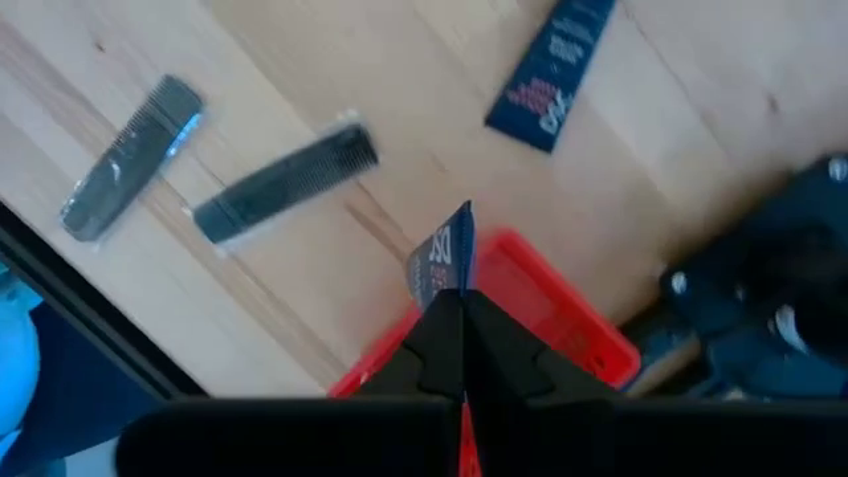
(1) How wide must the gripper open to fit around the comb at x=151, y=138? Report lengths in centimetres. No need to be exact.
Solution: About 3cm.
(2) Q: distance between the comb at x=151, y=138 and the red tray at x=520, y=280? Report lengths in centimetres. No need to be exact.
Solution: 25cm
